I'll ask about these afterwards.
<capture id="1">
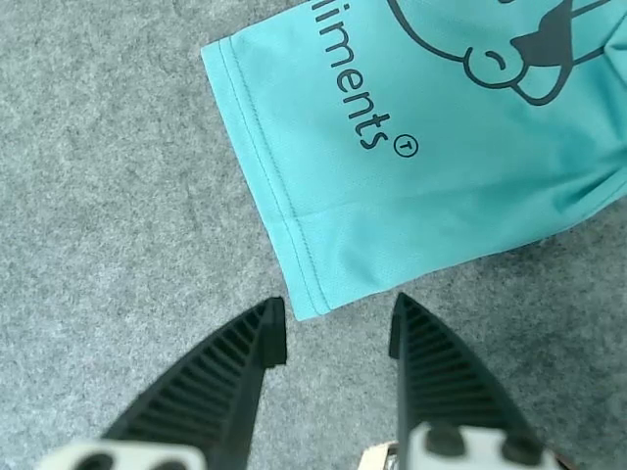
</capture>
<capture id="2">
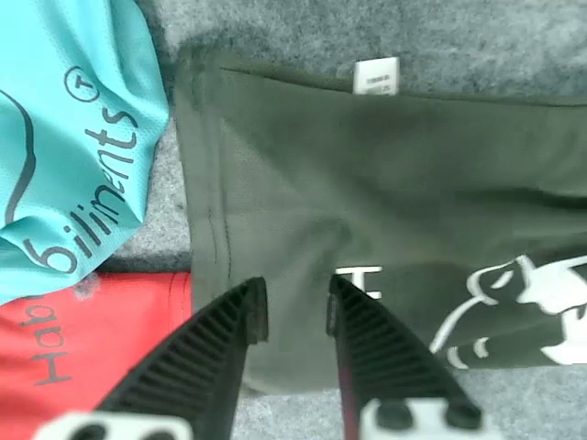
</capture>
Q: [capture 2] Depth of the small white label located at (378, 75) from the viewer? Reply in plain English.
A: The distance between the lens and the small white label located at (378, 75) is 0.174 m.
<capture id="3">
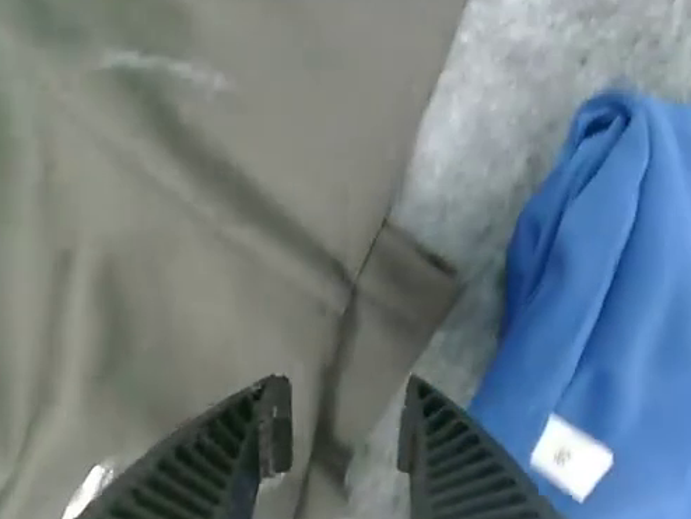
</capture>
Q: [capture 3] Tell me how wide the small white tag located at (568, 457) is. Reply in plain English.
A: To fit around the small white tag located at (568, 457), the fingers should spread 0.019 m.
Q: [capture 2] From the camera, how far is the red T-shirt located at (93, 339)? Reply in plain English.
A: The camera sees the red T-shirt located at (93, 339) at a depth of 0.195 m.
